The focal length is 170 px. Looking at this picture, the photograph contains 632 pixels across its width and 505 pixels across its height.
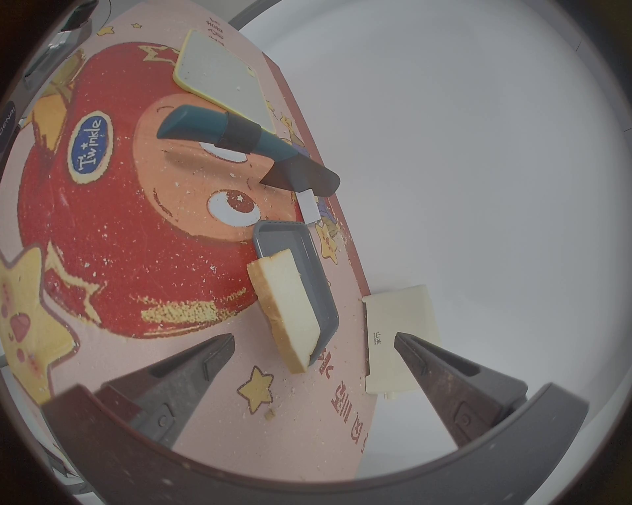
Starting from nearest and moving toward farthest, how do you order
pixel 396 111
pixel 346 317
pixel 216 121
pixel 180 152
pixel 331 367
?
pixel 216 121, pixel 180 152, pixel 331 367, pixel 346 317, pixel 396 111

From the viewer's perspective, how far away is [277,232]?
0.647 feet

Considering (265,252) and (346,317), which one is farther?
(346,317)

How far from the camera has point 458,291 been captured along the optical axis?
15.57 inches

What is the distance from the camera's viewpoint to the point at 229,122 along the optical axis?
0.099m

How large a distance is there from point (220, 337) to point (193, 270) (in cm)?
5.3

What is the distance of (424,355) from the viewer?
68 millimetres

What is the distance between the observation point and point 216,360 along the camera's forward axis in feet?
0.234

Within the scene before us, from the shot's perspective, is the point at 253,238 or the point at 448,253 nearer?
the point at 253,238

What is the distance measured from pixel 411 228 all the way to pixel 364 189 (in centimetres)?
17.4

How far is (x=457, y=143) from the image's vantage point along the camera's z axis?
0.340m

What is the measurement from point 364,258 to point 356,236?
2.74 inches

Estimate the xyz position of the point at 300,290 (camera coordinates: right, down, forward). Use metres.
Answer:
(-0.015, 0.041, 0.176)

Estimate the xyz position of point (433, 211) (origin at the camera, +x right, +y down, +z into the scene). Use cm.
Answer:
(32.2, -10.8, 40.4)

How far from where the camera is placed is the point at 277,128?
0.302 metres

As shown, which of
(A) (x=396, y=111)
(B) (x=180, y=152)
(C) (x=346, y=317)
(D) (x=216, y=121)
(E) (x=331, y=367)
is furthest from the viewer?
(A) (x=396, y=111)

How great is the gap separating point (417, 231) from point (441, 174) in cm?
17.6

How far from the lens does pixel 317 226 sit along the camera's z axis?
1.040 feet

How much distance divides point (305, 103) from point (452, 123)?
49.5 centimetres

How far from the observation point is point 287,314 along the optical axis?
0.132 m

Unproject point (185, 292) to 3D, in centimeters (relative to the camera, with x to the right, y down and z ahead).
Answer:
(-8.6, 2.7, 9.5)

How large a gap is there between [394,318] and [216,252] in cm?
35.9
